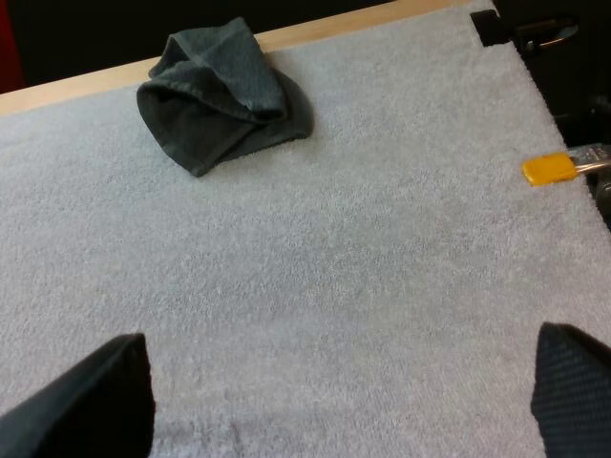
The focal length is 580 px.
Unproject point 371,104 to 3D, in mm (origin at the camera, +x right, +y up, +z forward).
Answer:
(58, 131, 569)

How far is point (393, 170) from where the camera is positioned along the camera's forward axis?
19.40 inches

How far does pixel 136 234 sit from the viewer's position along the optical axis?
51.9cm

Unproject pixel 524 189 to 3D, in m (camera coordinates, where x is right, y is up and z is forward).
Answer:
(0.160, 0.037, 0.441)

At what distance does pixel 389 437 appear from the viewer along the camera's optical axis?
0.33 metres

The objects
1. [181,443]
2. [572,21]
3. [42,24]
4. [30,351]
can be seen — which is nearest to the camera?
[181,443]

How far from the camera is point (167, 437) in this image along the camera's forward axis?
36.4 centimetres

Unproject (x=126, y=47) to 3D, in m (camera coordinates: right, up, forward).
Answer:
(-0.339, 0.348, 1.068)

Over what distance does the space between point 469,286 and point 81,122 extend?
20.42 inches

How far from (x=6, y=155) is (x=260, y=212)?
1.241ft

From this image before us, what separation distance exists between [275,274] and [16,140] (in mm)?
452

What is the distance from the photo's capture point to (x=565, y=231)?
1.328 ft

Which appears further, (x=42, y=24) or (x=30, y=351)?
(x=42, y=24)

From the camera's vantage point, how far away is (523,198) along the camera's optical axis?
43.5 centimetres

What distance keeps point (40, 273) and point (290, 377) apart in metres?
0.27

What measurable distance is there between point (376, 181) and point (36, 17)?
35.58 inches

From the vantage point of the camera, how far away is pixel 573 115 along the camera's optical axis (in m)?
0.51

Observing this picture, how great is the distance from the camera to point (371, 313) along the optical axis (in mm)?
393

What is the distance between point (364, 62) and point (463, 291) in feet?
1.08

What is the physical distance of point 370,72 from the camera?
610mm

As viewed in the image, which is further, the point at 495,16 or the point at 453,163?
the point at 495,16

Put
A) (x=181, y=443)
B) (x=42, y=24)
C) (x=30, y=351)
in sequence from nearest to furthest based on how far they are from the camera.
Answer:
(x=181, y=443) < (x=30, y=351) < (x=42, y=24)
